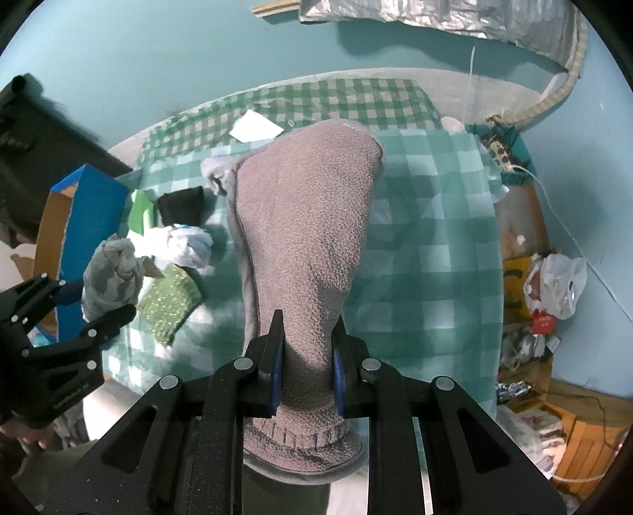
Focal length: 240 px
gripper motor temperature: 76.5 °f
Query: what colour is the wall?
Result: light blue
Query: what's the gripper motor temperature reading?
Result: 76.5 °f
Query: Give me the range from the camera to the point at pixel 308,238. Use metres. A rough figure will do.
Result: Roughly 0.11 m.
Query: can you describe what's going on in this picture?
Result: a robot's black gripper is reaching over a table covered with a checked cloth, where a thick, towel-like piece of fabric is laid out lengthwise. some smaller crumpled cloths and an open box sit off to the left, with another black gripper nearby. on the right there's a clutter of plastic bags and other odds and ends against a light blue wall.
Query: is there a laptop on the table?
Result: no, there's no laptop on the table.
